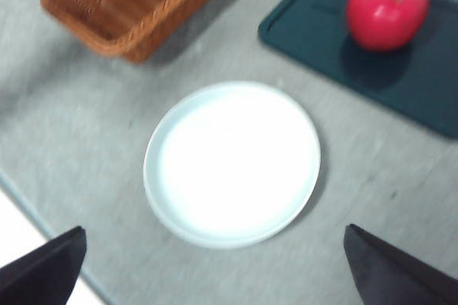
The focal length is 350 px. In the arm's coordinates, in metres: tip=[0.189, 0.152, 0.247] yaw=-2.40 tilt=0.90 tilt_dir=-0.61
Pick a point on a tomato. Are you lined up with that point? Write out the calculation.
Tomato: at (387, 12)
Spot straight below the gripper: (281, 302)
Error right in the image: about 0.131 m
Error up in the image: about 0.253 m
Image right, in the arm's axes = (cos(yaw), sin(yaw)) = (cos(-2.40), sin(-2.40)) = (-0.737, -0.675)
Image up, in the arm's axes = (-sin(yaw), cos(yaw)) = (0.675, -0.737)
Move = error right * image right + error up * image up = 0.131 * (-0.737, -0.675) + 0.253 * (0.675, -0.737) = (0.074, -0.275) m
Goal = tip + move = (0.189, 0.152) + (0.074, -0.275) = (0.263, -0.123) m
Distance to move = sqrt(0.074^2 + (-0.275)^2) = 0.285 m
Lined up (within 0.02 m)? 0.285 >= 0.02, so no
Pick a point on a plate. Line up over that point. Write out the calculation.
Plate: at (232, 163)
Spot straight below the gripper: (281, 302)
Error right in the image: about -0.039 m
Error up in the image: about 0.138 m
Image right, in the arm's axes = (cos(yaw), sin(yaw)) = (cos(-2.40), sin(-2.40)) = (-0.737, -0.675)
Image up, in the arm's axes = (-sin(yaw), cos(yaw)) = (0.675, -0.737)
Move = error right * image right + error up * image up = -0.039 * (-0.737, -0.675) + 0.138 * (0.675, -0.737) = (0.122, -0.075) m
Goal = tip + move = (0.189, 0.152) + (0.122, -0.075) = (0.311, 0.077) m
Distance to move = sqrt(0.122^2 + (-0.075)^2) = 0.143 m
Lined up already (within 0.02 m)? 0.143 >= 0.02, so no
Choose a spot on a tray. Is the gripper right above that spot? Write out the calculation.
Tray: at (427, 75)
Spot straight below the gripper: (281, 302)
Error right in the image: about 0.170 m
Error up in the image: about 0.215 m
Image right, in the arm's axes = (cos(yaw), sin(yaw)) = (cos(-2.40), sin(-2.40)) = (-0.737, -0.675)
Image up, in the arm's axes = (-sin(yaw), cos(yaw)) = (0.675, -0.737)
Move = error right * image right + error up * image up = 0.170 * (-0.737, -0.675) + 0.215 * (0.675, -0.737) = (0.020, -0.273) m
Goal = tip + move = (0.189, 0.152) + (0.020, -0.273) = (0.209, -0.121) m
Distance to move = sqrt(0.020^2 + (-0.273)^2) = 0.274 m
Lined up (within 0.02 m)? 0.274 >= 0.02, so no
